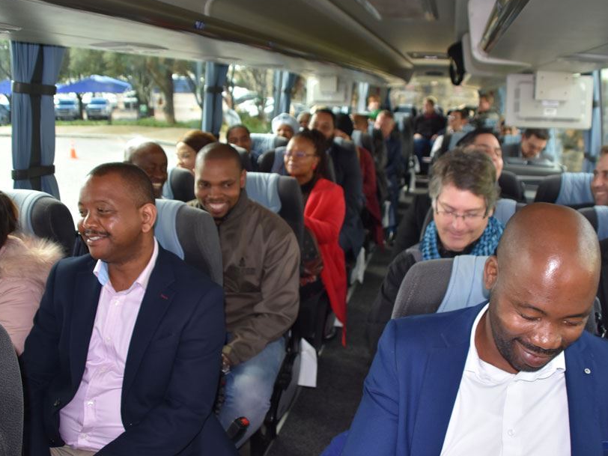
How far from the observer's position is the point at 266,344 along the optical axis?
299 cm

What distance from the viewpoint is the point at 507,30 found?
8.76ft

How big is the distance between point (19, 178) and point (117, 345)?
2.03 meters

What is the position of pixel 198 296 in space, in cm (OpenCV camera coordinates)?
(-39, 25, 216)

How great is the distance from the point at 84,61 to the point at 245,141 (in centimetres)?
219

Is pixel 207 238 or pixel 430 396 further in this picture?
pixel 207 238

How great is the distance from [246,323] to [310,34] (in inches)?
173

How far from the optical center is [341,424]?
3717 millimetres

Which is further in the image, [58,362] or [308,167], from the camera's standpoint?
[308,167]

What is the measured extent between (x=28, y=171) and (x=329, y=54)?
4030 millimetres

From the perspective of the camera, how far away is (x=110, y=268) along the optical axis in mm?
2252

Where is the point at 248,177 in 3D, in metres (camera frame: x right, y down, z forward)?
(-0.37, -0.34, 3.97)

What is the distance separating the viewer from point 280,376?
3.05m

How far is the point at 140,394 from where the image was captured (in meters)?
2.14

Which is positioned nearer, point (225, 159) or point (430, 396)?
point (430, 396)

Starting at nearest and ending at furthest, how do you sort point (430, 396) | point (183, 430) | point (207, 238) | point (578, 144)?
point (430, 396), point (183, 430), point (207, 238), point (578, 144)

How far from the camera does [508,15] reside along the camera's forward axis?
2338 millimetres

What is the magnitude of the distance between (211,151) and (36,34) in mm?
1051

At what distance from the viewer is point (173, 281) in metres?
2.18

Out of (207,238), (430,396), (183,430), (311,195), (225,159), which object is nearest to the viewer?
(430,396)

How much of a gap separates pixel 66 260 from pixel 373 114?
11.5 metres

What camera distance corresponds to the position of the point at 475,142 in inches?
157

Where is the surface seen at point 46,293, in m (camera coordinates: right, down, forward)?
(-0.98, 0.25, 2.25)
